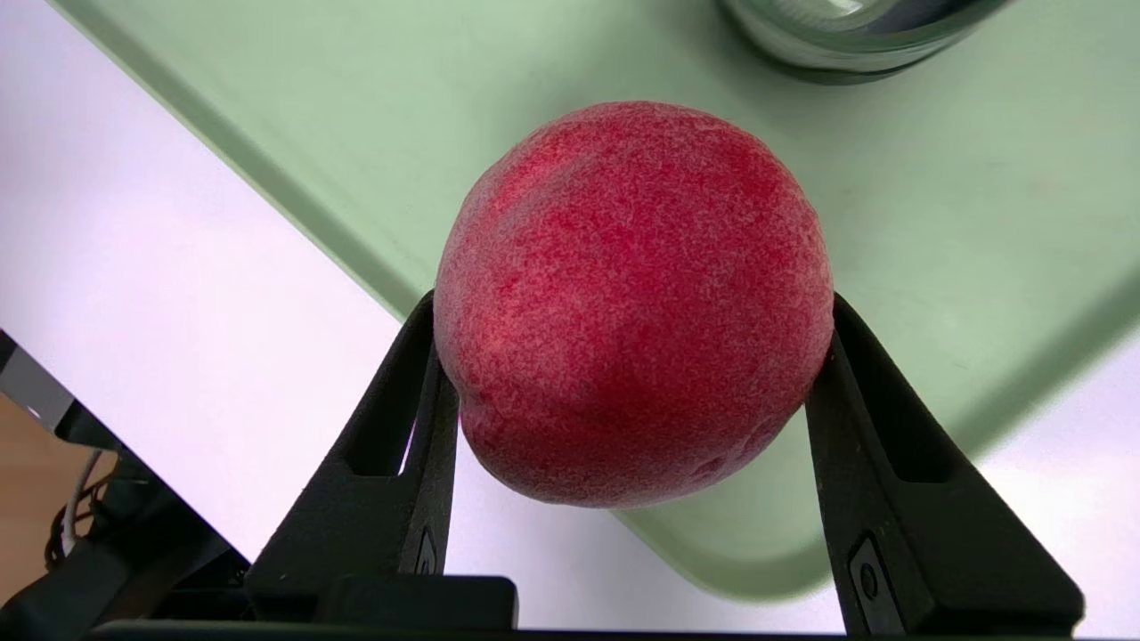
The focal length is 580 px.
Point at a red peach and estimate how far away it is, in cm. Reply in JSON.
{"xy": [632, 304], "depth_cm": 8.2}
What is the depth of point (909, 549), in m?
0.071
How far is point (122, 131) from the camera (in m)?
0.221
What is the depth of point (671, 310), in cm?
8.2
